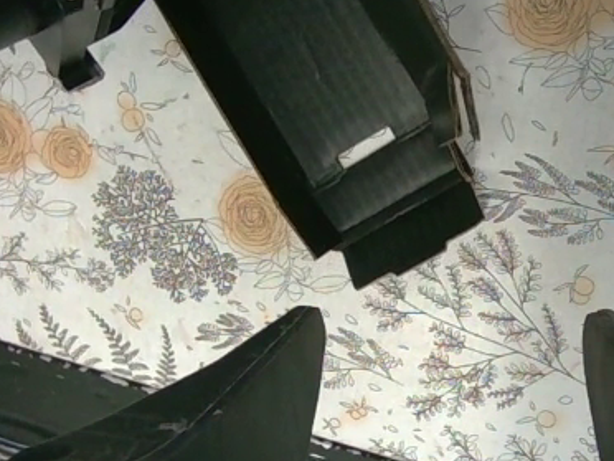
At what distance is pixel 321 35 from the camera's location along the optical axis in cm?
32.9

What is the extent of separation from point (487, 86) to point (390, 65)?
45 millimetres

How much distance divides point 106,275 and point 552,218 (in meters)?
0.23

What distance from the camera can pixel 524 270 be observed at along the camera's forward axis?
0.32 metres

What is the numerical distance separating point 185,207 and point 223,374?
0.28m

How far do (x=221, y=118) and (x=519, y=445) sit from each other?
0.706 feet

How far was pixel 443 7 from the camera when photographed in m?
0.31

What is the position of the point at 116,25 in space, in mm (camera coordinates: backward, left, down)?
(-298, 72, -80)

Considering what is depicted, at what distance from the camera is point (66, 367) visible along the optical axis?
1.396ft

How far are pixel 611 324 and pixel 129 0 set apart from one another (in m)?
0.23

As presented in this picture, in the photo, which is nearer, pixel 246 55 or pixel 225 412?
pixel 225 412

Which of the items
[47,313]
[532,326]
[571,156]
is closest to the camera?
[571,156]

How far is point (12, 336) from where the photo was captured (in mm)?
435

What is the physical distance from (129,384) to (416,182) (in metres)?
0.20

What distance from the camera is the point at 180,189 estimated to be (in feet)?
1.23

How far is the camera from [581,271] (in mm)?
309

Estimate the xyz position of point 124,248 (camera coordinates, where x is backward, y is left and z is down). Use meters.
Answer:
(-0.396, 0.091, 0.009)

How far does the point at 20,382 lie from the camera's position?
44.0 cm

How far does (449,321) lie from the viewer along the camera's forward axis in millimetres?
338

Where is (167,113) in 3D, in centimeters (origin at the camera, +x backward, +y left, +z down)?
(-37.0, 6.6, -5.7)

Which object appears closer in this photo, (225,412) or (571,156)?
(225,412)

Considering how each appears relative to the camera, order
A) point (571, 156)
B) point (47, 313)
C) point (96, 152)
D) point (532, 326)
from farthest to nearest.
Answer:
point (47, 313) > point (96, 152) > point (532, 326) > point (571, 156)
